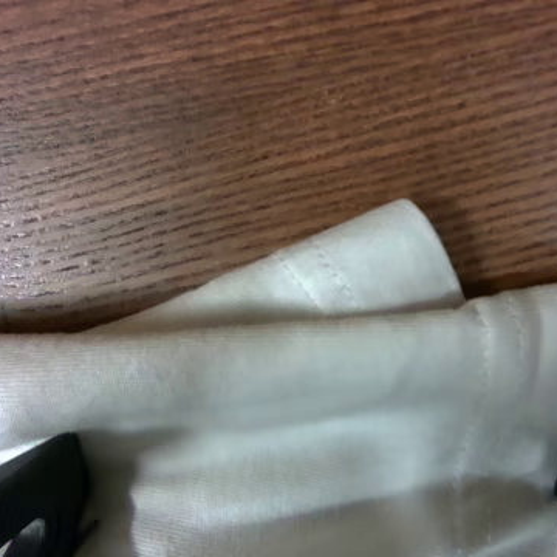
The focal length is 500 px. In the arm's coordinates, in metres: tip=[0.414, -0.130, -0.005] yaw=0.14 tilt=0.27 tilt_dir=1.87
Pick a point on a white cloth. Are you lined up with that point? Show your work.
White cloth: pixel (358, 386)
Where the gripper would land: (336, 460)
Offset right in the picture ≈ 0.004 m
Offset up in the picture ≈ 0.016 m
Picture right, in the arm's axes = (cos(yaw), sin(yaw)) = (cos(0.14), sin(0.14)) = (0.990, 0.140)
Picture up, in the arm's axes = (-sin(yaw), cos(yaw)) = (-0.140, 0.990)
Move = offset right × picture right + offset up × picture up = 0.004 × (0.990, 0.140) + 0.016 × (-0.140, 0.990) = (0.002, 0.016) m
Goal = tip + move = (0.414, -0.130) + (0.002, 0.016) = (0.416, -0.114) m
Length of the move = √(0.002² + 0.016²) = 0.016 m
Lined up (within 0.02 m)? 0.016 < 0.02, so yes
